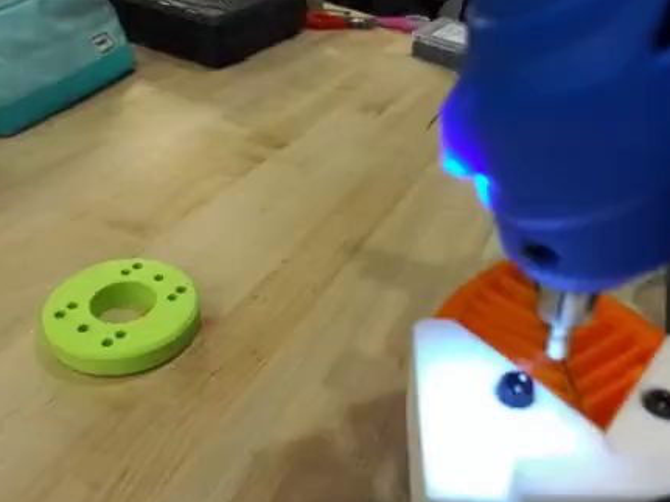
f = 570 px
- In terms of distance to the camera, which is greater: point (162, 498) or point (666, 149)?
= point (162, 498)
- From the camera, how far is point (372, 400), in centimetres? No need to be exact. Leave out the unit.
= 34
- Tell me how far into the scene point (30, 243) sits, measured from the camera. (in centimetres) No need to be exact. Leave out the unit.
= 43
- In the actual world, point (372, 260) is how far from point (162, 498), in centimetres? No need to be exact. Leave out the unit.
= 23
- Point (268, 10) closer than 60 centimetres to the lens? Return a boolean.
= False
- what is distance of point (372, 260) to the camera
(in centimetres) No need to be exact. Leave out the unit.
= 45
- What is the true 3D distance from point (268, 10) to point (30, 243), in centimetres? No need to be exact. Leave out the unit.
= 48
